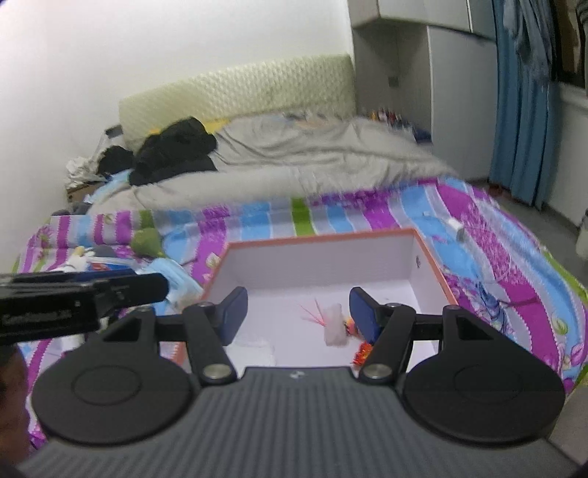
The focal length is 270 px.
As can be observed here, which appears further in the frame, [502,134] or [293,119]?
[502,134]

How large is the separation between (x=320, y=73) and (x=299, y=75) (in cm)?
16.0

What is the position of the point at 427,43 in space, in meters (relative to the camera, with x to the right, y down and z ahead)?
(0.883, -1.250, 1.383)

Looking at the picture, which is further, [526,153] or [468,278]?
[526,153]

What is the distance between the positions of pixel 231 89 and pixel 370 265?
1800mm

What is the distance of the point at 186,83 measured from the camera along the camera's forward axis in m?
1.705

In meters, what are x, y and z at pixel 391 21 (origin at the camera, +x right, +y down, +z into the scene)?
(0.626, -1.373, 1.356)

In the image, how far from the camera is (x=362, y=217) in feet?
2.353

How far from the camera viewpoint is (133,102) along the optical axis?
1.689 metres

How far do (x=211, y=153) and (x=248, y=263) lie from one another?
0.822 m

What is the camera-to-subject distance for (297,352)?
1.310ft

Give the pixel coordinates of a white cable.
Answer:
[456, 224]

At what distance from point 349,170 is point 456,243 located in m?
0.451

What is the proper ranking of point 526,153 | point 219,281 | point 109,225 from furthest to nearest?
point 526,153 > point 109,225 > point 219,281

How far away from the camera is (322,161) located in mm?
948

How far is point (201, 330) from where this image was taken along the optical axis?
2.94 inches

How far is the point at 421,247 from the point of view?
41.4cm

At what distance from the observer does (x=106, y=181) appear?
4.882 ft
